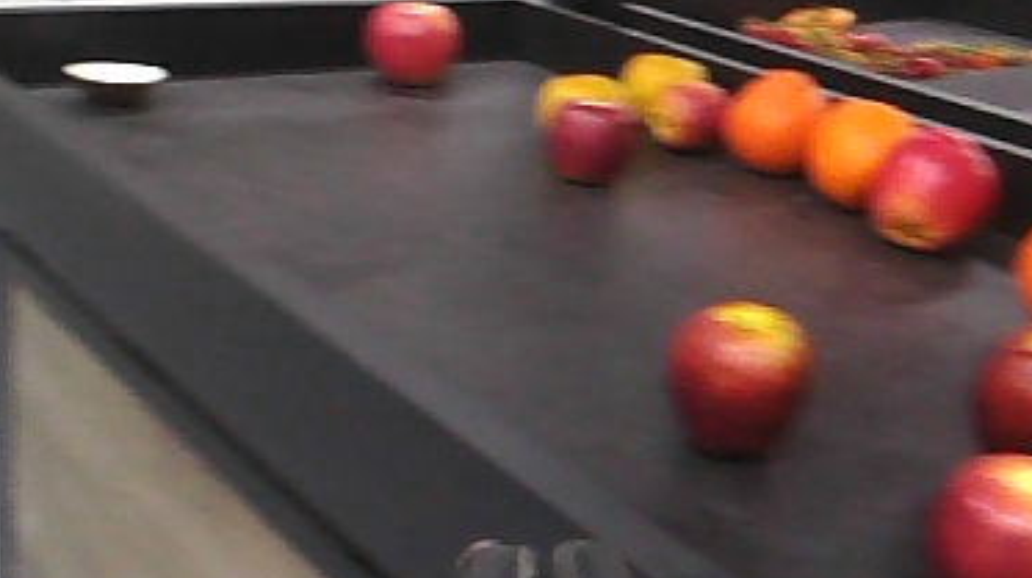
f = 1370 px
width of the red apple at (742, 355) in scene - 7.2 centimeters.
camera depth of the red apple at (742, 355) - 70.8 centimeters.
